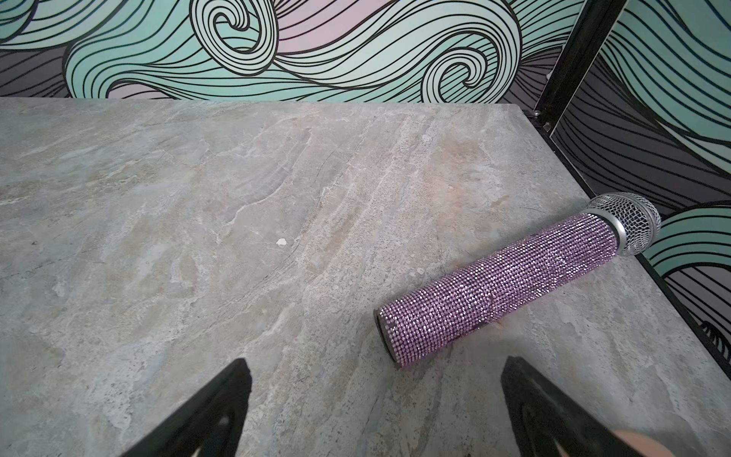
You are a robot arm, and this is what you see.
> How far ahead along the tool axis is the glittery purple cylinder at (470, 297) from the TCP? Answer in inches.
2.4 inches in the pointing direction.
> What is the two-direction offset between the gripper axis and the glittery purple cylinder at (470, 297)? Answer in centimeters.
Move the gripper 6.0 centimeters right and 2.2 centimeters down.
